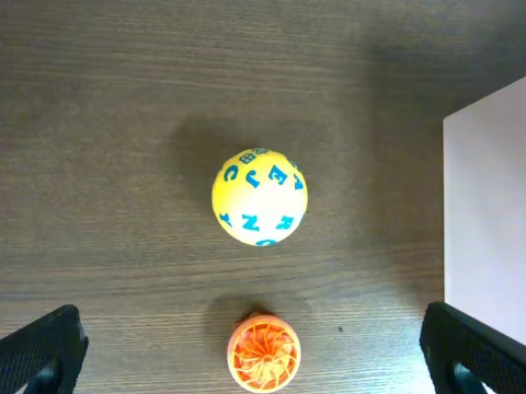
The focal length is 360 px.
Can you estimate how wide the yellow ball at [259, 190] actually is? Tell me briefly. The yellow ball at [259, 190]: about 6.2 cm.
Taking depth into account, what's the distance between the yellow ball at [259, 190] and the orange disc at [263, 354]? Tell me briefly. roughly 11.5 cm
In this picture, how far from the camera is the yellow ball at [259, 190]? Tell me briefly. Estimated at 22.0 cm.
